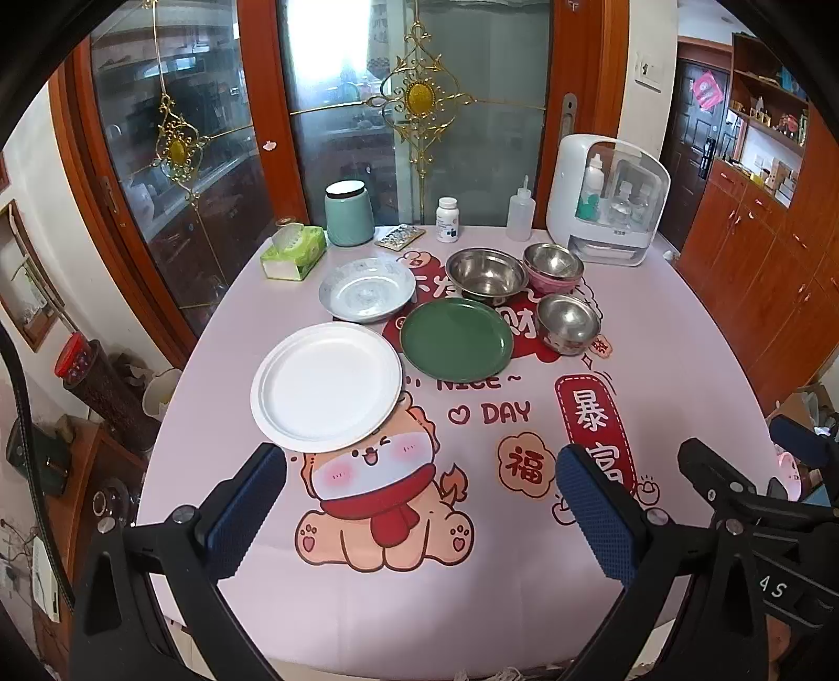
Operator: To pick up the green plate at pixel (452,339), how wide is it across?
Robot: About 17.6 cm.
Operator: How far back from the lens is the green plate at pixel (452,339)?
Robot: That's 51.0 cm.
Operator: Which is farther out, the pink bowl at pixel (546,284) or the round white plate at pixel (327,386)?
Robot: The farther one is the pink bowl.
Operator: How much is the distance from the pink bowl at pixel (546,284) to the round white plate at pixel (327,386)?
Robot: That's roughly 41.4 cm.
